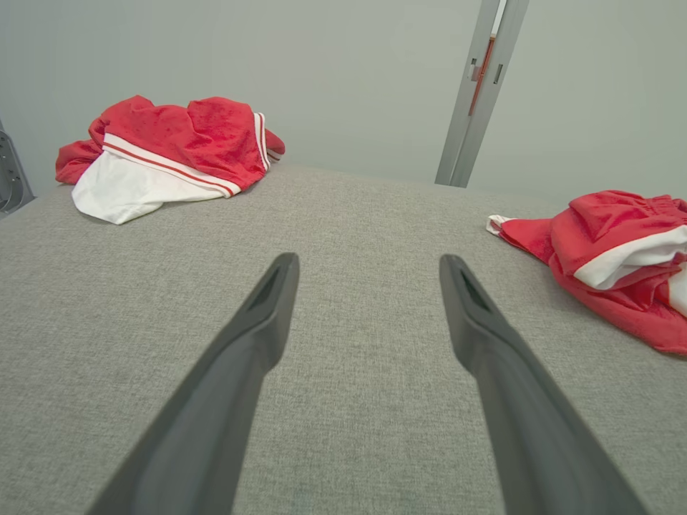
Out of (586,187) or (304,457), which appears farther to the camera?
(586,187)

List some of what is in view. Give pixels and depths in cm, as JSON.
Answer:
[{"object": "shorts", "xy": [623, 272], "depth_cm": 24.1}]

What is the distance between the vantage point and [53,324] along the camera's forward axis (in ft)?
0.716

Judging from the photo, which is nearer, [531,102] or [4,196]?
[531,102]

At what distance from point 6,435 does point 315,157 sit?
0.671 m

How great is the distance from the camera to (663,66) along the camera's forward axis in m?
0.599

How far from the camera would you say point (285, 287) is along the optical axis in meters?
0.093

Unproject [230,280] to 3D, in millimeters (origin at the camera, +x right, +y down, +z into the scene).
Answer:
(-82, 17, 259)

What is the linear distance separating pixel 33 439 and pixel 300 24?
68.0 cm

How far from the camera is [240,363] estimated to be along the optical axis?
73 mm

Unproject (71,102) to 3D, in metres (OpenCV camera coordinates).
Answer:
(-0.569, -0.325, 0.723)

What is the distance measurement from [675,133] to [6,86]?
140.1cm

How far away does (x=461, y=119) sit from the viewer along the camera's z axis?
69.0 centimetres

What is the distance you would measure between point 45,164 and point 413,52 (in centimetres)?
86.1

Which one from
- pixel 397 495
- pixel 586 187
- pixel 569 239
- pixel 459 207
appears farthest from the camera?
pixel 586 187

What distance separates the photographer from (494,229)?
347 millimetres

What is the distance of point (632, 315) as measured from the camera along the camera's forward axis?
245mm

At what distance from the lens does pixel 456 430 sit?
0.189 meters
